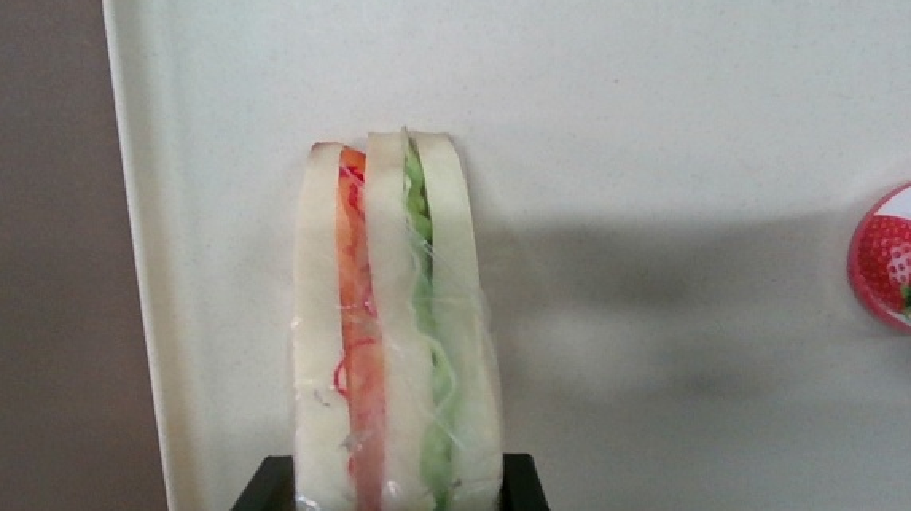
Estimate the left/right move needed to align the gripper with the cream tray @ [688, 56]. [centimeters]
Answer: 8.9 to the right
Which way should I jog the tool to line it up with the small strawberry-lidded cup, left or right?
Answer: right
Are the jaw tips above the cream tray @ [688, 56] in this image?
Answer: no
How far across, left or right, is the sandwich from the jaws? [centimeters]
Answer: 0.3 to the right
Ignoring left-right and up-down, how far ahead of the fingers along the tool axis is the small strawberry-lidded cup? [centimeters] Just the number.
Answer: 1.8
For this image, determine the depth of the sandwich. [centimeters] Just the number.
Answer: 13.5
